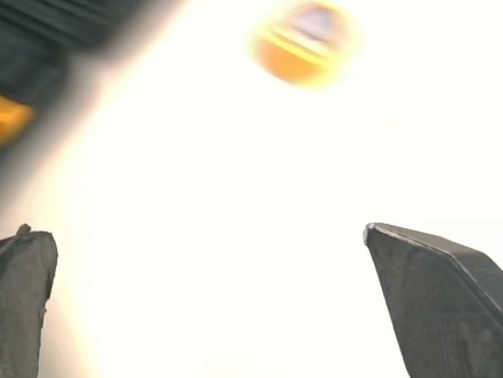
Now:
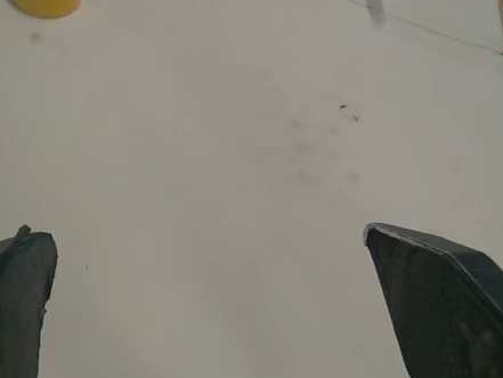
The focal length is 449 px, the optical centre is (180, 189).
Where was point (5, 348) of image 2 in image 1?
on the gripper
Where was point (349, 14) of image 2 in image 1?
out of view
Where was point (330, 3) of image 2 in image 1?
out of view
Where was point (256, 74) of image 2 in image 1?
out of view
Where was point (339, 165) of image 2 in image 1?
out of view
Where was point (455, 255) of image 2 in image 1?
on the gripper
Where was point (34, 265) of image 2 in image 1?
on the gripper
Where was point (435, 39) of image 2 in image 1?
out of view
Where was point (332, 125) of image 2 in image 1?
out of view
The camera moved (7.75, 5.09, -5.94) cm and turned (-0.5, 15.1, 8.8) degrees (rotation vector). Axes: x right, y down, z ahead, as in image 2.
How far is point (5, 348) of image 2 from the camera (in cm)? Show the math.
Match in image 1: it moves with the camera, so can't triangulate
Depth ≈ 6.9 cm
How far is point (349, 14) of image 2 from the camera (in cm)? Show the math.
Match in image 1: out of view, so can't triangulate
Depth ≈ 34.9 cm
